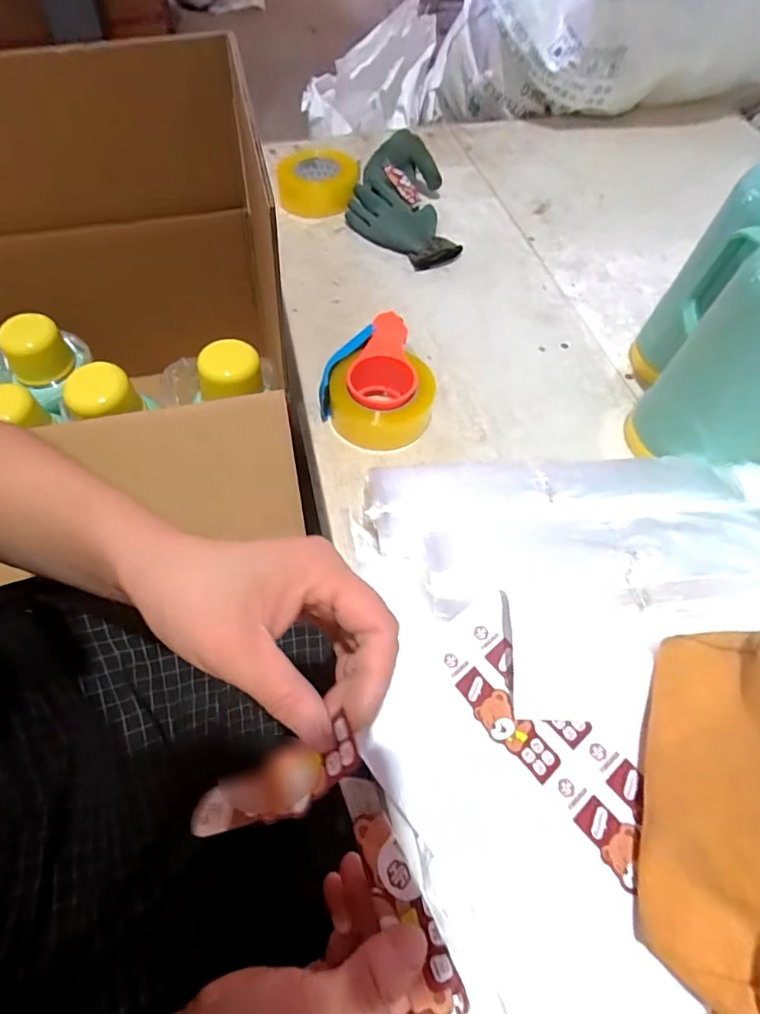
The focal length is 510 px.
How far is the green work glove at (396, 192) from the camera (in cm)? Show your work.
Opposite edges: (356, 184), (462, 249)
True span: about 20.2 cm
Span in the image = sqrt((462 - 356)^2 + (249 - 184)^2) = 124 px
Depth = focal length * true span / span in the image = 510 * 20.2 / 124 = 83.1 cm
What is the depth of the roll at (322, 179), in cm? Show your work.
Opposite edges: (275, 176), (359, 176)
True span: about 14.7 cm
Span in the image = 359 - 275 = 84 px
Depth = focal length * true span / span in the image = 510 * 14.7 / 84 = 89.2 cm
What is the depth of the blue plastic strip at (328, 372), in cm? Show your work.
Opposite edges: (369, 323), (321, 419)
True span: about 12.8 cm
Span in the image = sqrt((369 - 321)^2 + (419 - 323)^2) = 107 px
Depth = focal length * true span / span in the image = 510 * 12.8 / 107 = 61.0 cm
